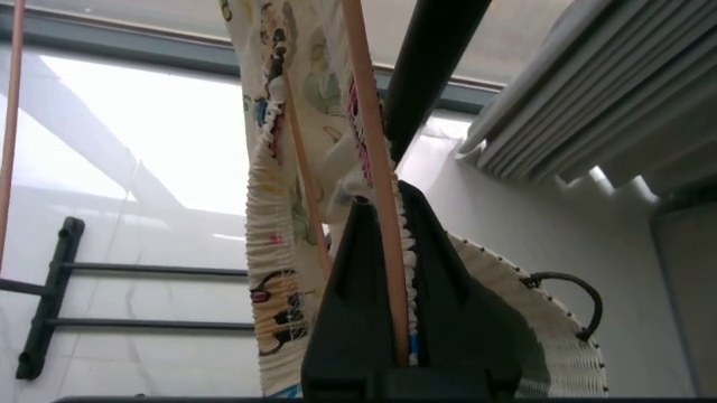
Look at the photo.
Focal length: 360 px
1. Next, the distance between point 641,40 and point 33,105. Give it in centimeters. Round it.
163
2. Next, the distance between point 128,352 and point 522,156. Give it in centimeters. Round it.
125
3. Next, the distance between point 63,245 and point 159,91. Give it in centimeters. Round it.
55
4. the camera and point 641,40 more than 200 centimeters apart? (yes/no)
No.
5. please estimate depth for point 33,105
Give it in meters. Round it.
1.12
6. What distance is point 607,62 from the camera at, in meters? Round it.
0.78
